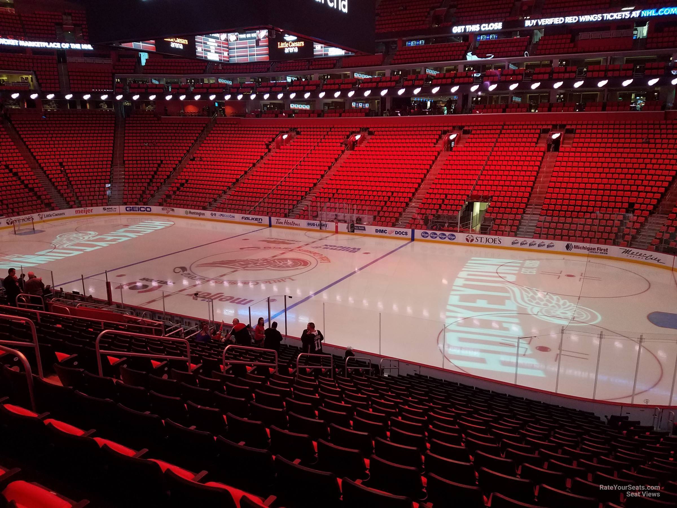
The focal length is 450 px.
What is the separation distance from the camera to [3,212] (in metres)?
27.8

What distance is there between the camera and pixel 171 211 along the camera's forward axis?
33.1 m

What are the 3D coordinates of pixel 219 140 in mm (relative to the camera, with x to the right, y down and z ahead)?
(-10377, -9909, 39031)

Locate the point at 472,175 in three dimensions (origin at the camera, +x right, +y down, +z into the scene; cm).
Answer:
(809, -474, 2708)

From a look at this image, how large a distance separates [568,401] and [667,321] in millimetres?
6721

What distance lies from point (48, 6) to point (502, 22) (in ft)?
113

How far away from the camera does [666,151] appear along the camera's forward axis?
78.5 feet

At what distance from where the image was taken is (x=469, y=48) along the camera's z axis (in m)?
35.8

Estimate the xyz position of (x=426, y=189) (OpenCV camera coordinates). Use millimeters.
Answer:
(5519, -4053, 28000)

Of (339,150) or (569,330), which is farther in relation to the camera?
(339,150)

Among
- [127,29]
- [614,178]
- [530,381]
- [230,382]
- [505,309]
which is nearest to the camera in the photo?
[230,382]

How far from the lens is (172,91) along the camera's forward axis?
132 feet

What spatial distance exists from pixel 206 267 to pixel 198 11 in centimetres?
1286

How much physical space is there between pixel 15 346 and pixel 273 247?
17.7 metres

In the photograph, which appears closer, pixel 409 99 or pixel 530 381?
pixel 530 381

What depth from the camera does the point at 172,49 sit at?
35.7 feet

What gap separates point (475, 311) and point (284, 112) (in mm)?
31111

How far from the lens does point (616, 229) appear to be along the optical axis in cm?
2067

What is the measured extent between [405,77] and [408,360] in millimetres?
28380

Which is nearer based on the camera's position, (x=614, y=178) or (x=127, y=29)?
(x=127, y=29)

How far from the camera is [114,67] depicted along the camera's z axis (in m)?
42.4

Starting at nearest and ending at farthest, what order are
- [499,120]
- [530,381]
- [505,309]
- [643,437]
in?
[643,437], [530,381], [505,309], [499,120]

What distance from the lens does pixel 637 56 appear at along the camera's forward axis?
29672 millimetres
